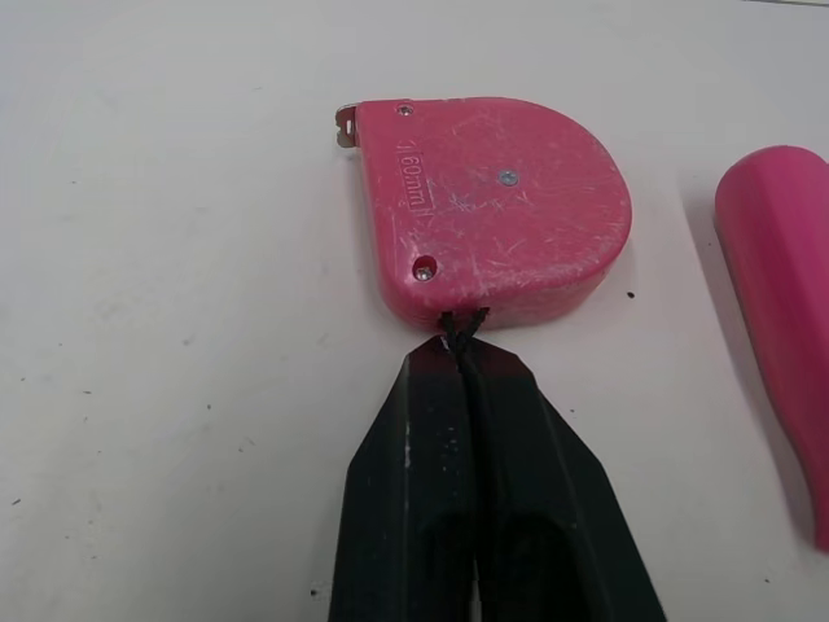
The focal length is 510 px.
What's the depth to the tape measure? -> 99 millimeters
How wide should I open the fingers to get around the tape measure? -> 54 millimeters
